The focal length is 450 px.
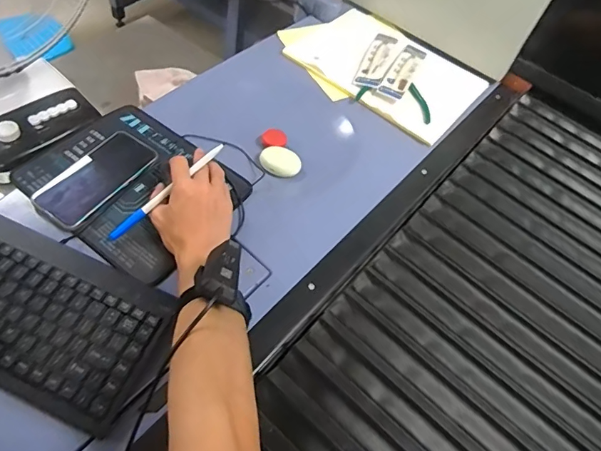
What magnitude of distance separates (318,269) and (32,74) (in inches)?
32.55

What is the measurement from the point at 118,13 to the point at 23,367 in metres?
2.221

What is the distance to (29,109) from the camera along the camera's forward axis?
2.913 feet

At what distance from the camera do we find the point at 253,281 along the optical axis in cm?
53.4

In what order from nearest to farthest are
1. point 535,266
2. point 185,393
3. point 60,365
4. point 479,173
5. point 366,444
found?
point 185,393 < point 60,365 < point 366,444 < point 535,266 < point 479,173

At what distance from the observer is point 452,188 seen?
0.693 meters

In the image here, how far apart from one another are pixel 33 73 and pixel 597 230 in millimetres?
1117

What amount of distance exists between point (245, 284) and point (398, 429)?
22.1cm

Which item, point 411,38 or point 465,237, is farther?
point 411,38

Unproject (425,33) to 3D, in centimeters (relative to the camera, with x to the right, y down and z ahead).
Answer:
(24.6, -38.2, 90.0)

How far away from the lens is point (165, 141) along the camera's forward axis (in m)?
0.627

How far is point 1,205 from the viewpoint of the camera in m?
0.524

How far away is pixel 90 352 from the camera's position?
0.429 metres

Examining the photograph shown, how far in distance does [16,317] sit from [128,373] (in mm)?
130

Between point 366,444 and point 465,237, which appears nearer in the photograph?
point 366,444

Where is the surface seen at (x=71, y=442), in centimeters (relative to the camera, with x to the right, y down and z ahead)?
(-21.1, 19.8, 40.3)

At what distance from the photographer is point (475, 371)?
20.94 inches

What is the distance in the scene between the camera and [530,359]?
1.828 feet

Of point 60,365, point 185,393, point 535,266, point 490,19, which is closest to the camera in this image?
point 185,393

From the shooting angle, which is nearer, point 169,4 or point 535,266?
point 535,266

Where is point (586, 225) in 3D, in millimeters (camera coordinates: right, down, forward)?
(419, -3, 707)

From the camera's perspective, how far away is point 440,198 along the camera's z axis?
678mm

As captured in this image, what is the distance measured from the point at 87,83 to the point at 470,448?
1.089 metres
